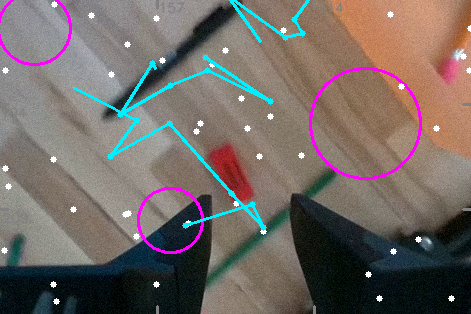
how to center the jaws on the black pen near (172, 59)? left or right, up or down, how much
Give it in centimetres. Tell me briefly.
About 5.6 centimeters to the left and 5.0 centimeters up.
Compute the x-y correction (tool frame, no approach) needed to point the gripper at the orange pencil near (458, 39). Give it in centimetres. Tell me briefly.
I'd say 16.8 centimeters to the right and 6.5 centimeters up.
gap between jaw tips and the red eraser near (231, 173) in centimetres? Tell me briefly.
Around 13.0 centimeters, I'd say.
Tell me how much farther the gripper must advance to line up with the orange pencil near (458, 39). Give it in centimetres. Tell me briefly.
I'd say 14.0 centimeters.
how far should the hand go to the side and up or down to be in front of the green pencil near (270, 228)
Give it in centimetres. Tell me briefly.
I'd say 2.7 centimeters to the right and 8.9 centimeters down.
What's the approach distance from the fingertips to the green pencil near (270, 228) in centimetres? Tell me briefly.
11.4 centimeters forward.
